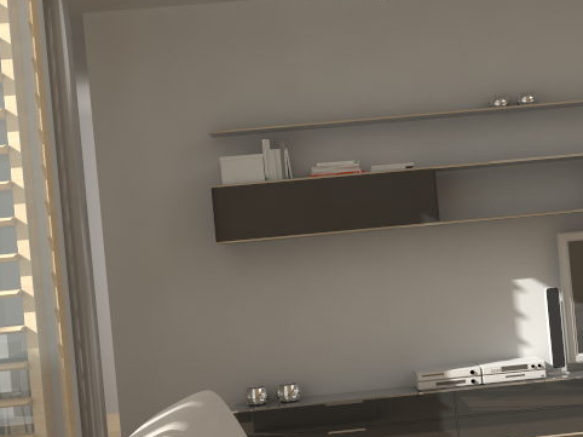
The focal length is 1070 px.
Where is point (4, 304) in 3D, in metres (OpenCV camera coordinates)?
(-1.04, 0.31, 4.00)

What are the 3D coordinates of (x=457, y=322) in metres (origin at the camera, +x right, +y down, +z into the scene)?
(0.94, 0.59, 5.99)

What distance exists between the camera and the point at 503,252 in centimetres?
600

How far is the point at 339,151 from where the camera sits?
6.05m

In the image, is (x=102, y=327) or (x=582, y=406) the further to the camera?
(x=102, y=327)

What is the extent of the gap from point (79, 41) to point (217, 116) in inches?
51.1

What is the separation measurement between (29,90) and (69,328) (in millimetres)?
1070

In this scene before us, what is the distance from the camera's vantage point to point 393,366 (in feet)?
19.7

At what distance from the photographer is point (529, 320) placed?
19.6 feet

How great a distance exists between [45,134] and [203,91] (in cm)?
143

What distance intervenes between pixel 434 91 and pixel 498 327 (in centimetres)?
138

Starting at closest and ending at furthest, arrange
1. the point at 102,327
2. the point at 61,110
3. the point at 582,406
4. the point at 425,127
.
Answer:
the point at 61,110, the point at 582,406, the point at 425,127, the point at 102,327

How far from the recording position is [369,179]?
18.8 ft

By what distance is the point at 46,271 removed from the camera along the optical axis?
4.63 meters

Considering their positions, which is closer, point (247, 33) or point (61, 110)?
point (61, 110)

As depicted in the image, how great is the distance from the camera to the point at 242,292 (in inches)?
238

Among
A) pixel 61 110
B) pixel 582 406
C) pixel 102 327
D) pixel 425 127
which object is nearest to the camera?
pixel 61 110

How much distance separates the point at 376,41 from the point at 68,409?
8.78ft

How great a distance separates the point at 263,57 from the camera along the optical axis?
6080mm

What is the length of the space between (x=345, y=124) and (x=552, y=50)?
1266mm

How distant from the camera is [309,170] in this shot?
19.9 feet

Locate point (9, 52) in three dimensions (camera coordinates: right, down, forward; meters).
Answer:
(-1.11, -0.66, 4.40)

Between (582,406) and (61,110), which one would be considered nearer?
(61,110)
